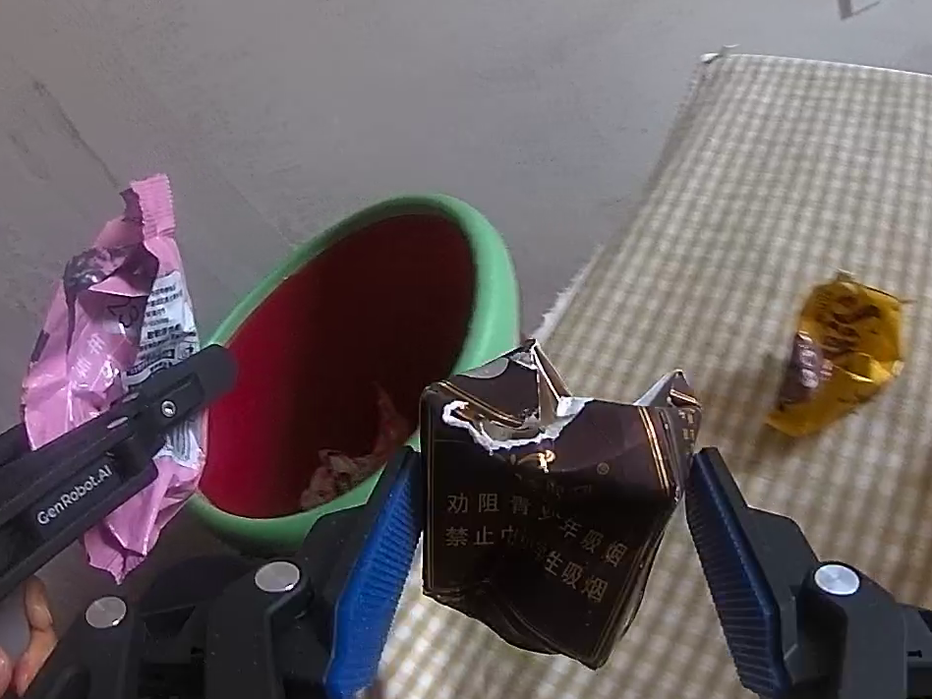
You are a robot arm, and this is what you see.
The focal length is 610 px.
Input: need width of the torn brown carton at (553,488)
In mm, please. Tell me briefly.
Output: The true width of the torn brown carton at (553,488) is 46 mm.
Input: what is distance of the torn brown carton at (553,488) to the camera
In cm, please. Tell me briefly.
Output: The depth of the torn brown carton at (553,488) is 10.4 cm.
